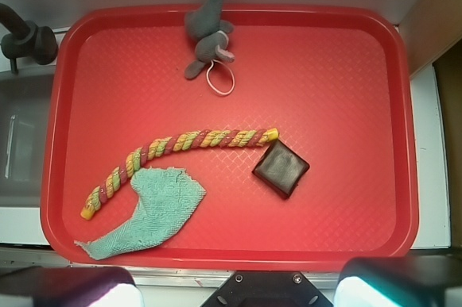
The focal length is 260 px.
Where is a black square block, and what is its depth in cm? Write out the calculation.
Position in the image: (281, 169)
Endpoints: (263, 155), (297, 182)
Apparent span = √((297 − 263)² + (182 − 155)²) = 43 px
Actual span ≈ 4.4 cm
Distance from the camera = focal length × actual span / apparent span = 260 × 4.4 / 43 = 26.6 cm
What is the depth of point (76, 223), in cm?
28.8
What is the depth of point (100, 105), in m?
0.299
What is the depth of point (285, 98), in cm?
29.5
